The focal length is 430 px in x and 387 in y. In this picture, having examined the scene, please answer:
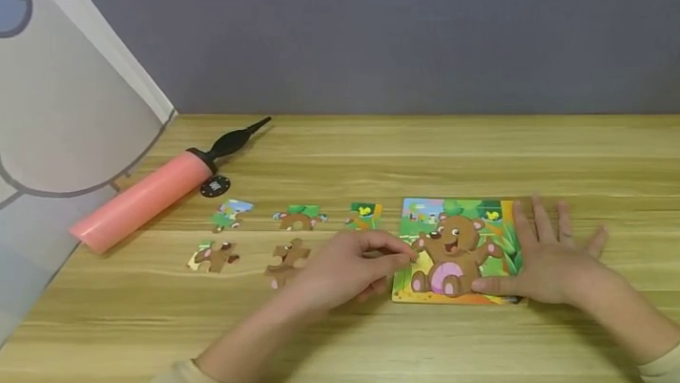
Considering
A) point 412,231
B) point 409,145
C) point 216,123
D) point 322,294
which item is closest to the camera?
point 322,294

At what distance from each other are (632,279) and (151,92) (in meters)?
0.707

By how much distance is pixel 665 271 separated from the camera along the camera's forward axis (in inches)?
16.79

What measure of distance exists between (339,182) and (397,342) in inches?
9.55

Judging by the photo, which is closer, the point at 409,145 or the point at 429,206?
the point at 429,206

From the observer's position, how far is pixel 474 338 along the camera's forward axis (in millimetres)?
445

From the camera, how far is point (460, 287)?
0.476 m

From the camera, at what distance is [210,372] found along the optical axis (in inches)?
15.67

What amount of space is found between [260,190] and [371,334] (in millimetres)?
267

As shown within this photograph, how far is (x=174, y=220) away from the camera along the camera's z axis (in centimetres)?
62.4

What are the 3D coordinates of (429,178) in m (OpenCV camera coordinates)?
(0.121, -0.018, 0.584)

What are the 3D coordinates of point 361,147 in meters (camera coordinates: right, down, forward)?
(0.031, -0.070, 0.637)

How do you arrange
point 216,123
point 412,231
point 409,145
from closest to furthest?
point 412,231
point 409,145
point 216,123

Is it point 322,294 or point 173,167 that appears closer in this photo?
point 322,294

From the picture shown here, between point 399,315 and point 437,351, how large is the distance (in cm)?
5.5

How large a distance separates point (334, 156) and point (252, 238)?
0.161 meters

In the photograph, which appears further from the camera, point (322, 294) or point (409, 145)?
point (409, 145)

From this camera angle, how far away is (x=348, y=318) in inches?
18.87

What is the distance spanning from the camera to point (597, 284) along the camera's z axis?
1.191 feet

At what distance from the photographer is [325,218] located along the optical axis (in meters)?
0.577

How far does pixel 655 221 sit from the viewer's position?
46.4 cm

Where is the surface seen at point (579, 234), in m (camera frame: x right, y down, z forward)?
(0.284, 0.061, 0.480)

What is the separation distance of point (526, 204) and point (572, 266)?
13.5 cm
